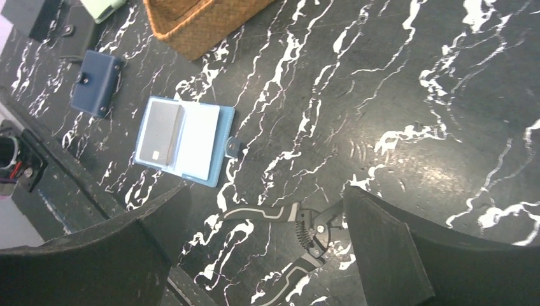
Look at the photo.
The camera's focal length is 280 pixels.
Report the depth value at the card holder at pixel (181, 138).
37.1 centimetres
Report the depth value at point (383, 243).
9.7 centimetres
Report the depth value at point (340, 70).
30.6 centimetres
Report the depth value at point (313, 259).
28.1 centimetres
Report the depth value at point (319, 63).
31.7 centimetres
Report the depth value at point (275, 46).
34.4 centimetres
